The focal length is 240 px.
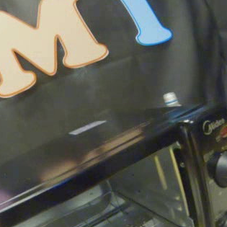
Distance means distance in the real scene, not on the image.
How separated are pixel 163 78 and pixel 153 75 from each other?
0.04m

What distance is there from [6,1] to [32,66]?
0.961 feet

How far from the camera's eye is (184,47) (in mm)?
840

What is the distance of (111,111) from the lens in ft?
2.35

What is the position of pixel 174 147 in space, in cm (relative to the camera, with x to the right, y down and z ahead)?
(5.0, 2.9, 18.6)

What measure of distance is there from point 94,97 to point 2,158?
33.2cm

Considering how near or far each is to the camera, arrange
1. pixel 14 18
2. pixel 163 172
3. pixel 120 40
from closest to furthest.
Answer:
pixel 163 172
pixel 14 18
pixel 120 40

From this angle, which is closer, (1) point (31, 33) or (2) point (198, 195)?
(2) point (198, 195)

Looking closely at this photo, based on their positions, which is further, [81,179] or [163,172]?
[163,172]

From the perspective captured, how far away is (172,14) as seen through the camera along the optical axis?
2.744 ft

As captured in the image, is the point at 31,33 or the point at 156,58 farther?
the point at 156,58

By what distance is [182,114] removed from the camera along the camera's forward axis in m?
0.19

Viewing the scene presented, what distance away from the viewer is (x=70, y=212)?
0.33 meters

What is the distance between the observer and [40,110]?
2.098ft

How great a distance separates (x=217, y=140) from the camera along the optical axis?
181 mm

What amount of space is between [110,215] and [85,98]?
0.43m

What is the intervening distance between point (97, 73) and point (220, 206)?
23.18 inches

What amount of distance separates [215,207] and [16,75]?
607 millimetres

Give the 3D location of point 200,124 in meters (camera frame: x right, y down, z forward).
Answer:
(0.067, 0.006, 0.174)

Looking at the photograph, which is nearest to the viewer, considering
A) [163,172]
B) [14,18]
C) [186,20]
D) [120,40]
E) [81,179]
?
[81,179]

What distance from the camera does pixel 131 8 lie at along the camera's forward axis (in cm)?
77.2

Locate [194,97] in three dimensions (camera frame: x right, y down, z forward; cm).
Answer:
(29.8, -8.0, 84.5)

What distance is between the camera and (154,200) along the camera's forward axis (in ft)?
0.84
